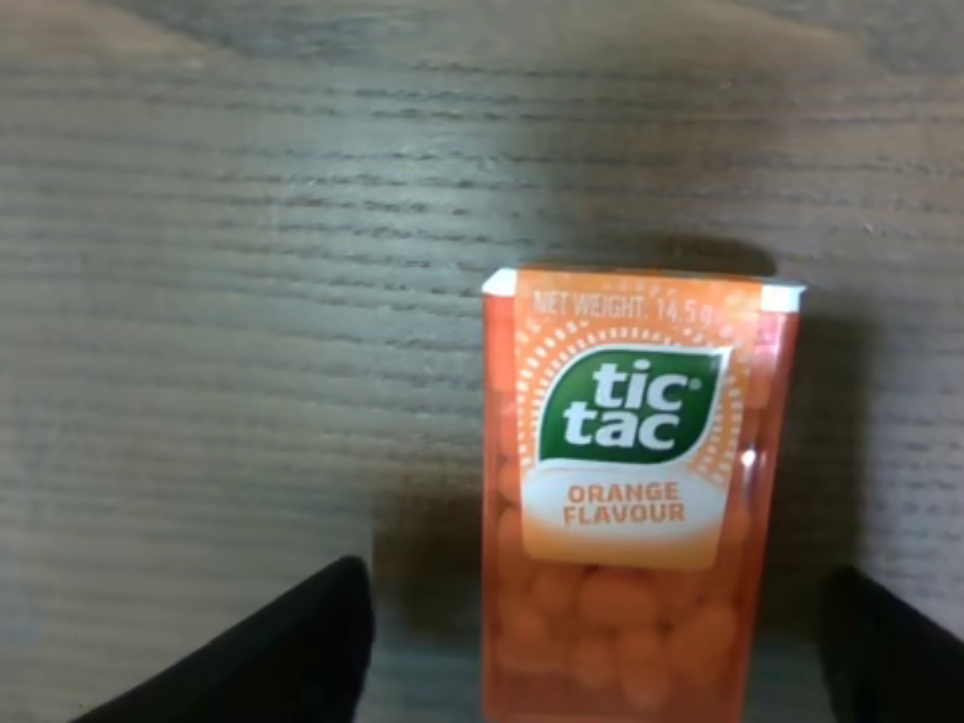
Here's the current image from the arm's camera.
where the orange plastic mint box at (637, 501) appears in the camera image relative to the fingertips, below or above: above
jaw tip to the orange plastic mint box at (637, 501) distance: 2.6 centimetres
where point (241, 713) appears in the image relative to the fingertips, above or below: below
